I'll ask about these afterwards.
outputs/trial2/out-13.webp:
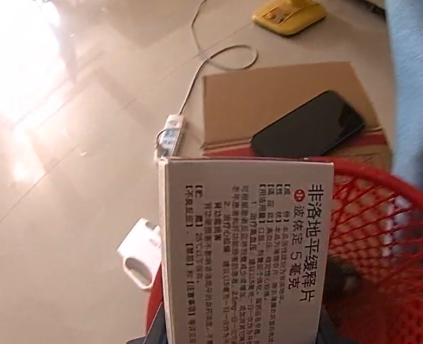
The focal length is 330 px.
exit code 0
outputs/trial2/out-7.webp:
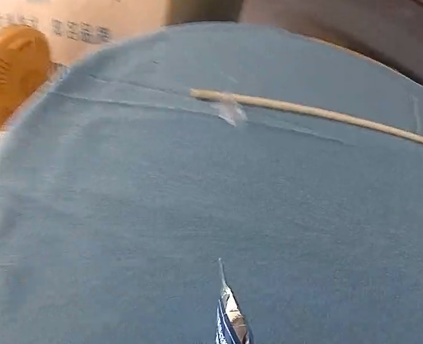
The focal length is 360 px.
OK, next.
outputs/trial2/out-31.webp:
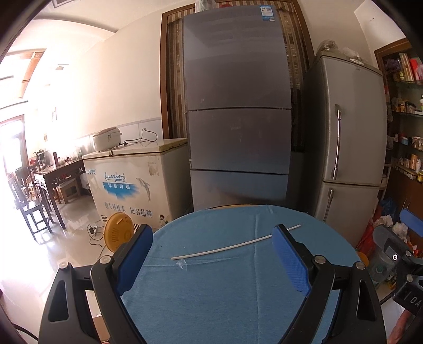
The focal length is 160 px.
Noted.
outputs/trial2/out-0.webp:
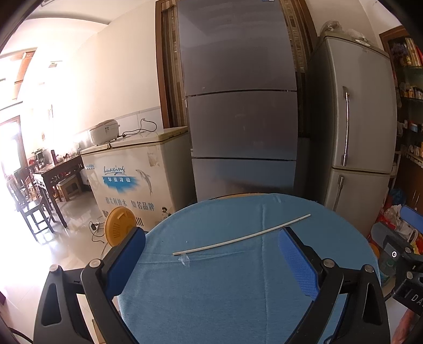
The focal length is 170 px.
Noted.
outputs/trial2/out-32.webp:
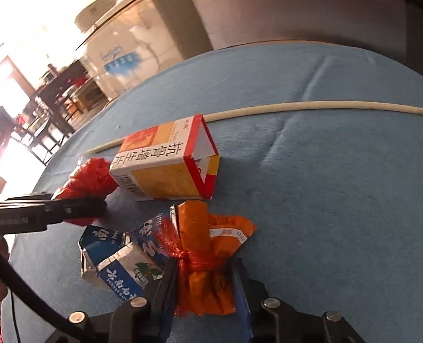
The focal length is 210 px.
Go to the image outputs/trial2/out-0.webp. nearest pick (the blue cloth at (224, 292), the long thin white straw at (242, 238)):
the blue cloth
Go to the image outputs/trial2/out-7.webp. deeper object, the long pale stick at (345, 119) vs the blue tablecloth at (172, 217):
the long pale stick
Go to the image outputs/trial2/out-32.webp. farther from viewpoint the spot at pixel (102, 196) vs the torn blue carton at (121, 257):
the spot at pixel (102, 196)
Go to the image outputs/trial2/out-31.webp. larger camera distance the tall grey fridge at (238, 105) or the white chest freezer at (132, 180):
the white chest freezer
